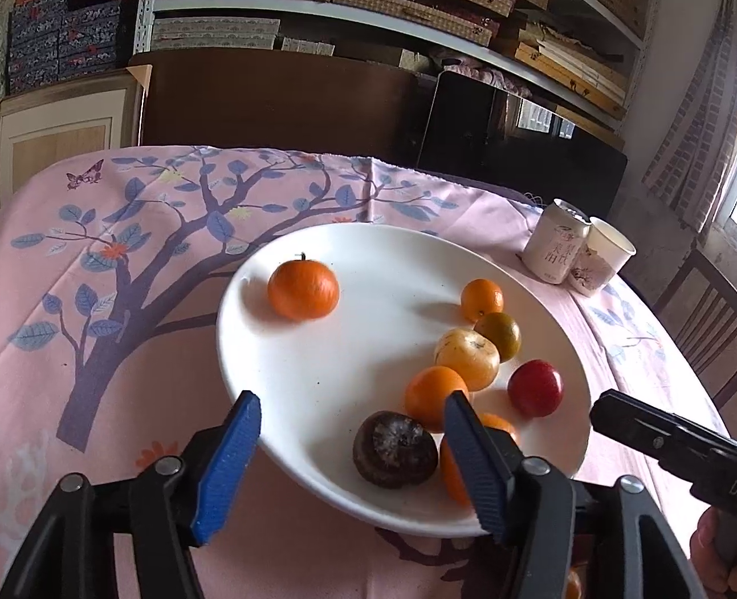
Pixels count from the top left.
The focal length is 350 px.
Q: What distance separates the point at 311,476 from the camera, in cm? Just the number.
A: 13.0
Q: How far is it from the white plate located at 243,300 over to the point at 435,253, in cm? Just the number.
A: 18.2
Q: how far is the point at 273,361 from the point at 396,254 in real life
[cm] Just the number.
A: 15.6
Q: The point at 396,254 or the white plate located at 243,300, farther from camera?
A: point at 396,254
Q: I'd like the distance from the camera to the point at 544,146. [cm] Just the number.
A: 106.3
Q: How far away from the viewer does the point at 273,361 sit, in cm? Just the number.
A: 20.0
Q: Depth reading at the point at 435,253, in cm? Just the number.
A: 31.5
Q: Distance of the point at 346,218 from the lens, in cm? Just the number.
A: 36.7
